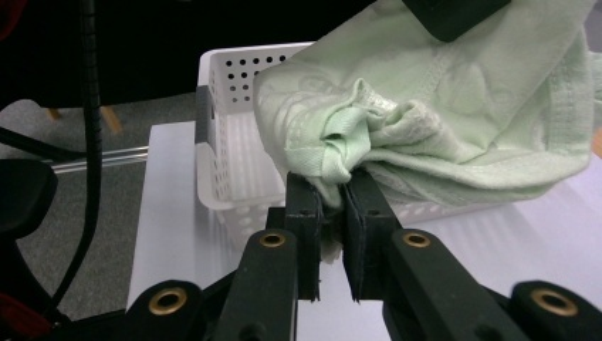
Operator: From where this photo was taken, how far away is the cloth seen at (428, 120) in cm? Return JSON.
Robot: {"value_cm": 9}
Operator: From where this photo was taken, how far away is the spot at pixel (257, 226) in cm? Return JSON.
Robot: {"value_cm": 23}
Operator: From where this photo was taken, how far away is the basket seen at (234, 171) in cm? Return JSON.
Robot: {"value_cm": 32}
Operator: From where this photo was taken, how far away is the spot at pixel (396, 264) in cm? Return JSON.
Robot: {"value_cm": 7}
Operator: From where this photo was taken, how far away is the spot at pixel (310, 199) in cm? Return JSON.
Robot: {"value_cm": 9}
